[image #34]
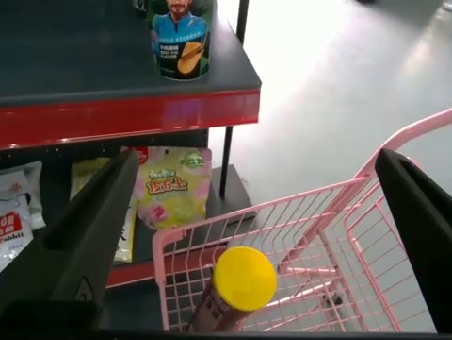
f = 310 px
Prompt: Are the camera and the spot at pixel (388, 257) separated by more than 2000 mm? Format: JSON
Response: {"value": false}

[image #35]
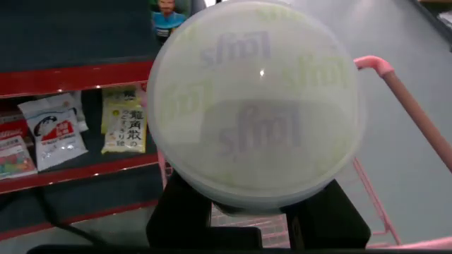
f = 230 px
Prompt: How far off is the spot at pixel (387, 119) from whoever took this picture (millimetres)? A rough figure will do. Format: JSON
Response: {"value_mm": 1593}

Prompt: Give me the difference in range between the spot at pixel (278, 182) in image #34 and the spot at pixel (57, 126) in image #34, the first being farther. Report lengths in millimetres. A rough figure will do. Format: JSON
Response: {"value_mm": 1195}

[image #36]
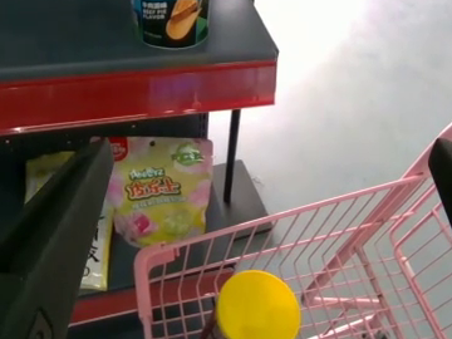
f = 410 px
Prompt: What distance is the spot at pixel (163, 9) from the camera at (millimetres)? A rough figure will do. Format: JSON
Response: {"value_mm": 303}

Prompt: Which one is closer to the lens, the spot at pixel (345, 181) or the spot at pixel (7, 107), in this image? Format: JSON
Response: {"value": "spot at pixel (7, 107)"}

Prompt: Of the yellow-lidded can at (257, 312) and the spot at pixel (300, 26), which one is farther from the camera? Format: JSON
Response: {"value": "spot at pixel (300, 26)"}

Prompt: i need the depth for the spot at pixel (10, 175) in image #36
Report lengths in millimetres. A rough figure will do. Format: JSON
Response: {"value_mm": 737}

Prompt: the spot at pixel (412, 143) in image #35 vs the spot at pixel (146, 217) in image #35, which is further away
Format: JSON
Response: {"value": "spot at pixel (412, 143) in image #35"}

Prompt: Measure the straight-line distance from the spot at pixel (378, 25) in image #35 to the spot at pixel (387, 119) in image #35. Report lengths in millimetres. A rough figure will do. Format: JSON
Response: {"value_mm": 1072}

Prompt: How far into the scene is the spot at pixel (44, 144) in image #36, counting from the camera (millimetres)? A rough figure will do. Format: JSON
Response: {"value_mm": 755}

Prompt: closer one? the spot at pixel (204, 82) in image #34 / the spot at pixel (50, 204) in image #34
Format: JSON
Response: {"value": "spot at pixel (204, 82) in image #34"}

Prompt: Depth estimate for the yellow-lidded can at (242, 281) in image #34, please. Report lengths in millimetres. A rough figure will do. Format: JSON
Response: {"value_mm": 324}

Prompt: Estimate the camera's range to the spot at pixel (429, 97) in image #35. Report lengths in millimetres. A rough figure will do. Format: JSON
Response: {"value_mm": 1790}

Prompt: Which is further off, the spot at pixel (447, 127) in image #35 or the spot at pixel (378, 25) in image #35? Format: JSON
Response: {"value": "spot at pixel (378, 25) in image #35"}

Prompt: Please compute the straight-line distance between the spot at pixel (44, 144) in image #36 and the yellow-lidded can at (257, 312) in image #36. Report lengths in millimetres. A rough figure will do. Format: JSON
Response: {"value_mm": 577}

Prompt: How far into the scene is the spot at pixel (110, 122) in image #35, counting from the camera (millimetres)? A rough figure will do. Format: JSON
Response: {"value_mm": 754}

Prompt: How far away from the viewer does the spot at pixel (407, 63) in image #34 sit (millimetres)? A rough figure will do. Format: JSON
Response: {"value_mm": 2260}

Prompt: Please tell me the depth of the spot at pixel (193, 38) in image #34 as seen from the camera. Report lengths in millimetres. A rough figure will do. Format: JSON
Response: {"value_mm": 298}

